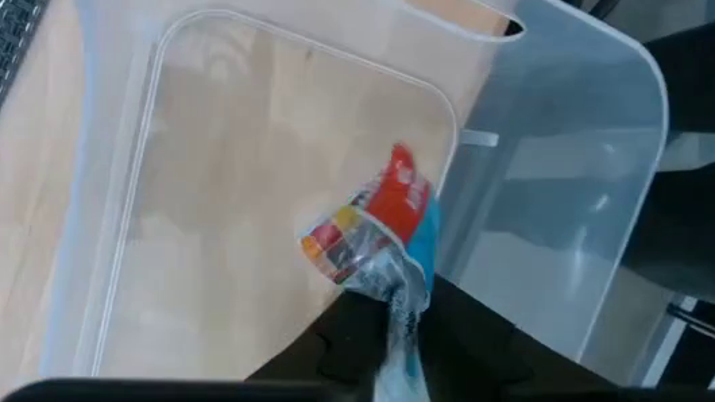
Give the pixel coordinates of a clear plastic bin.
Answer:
[136,209]

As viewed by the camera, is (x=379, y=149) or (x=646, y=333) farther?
(x=646, y=333)

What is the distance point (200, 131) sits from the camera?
0.154m

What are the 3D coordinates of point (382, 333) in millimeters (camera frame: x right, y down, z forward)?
(5, 26, 85)

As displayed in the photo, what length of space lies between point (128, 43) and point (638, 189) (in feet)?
0.528

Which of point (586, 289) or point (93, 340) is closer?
point (586, 289)

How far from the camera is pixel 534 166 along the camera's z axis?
0.542ft

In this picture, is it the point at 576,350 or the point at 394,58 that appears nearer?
the point at 576,350

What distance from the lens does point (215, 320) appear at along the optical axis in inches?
6.71

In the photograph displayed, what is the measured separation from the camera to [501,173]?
0.618 feet

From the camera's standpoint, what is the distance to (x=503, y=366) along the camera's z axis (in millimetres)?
60

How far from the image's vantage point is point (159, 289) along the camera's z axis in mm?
159

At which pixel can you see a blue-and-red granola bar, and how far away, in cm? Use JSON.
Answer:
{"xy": [377, 230], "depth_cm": 9.2}

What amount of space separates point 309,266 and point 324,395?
149mm

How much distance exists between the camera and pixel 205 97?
0.152 m

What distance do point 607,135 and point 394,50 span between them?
8.4 cm

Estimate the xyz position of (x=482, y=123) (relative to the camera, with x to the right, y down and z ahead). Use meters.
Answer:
(0.056, -0.035, 0.200)

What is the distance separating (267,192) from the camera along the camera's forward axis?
0.551 ft

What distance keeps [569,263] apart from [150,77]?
149 mm
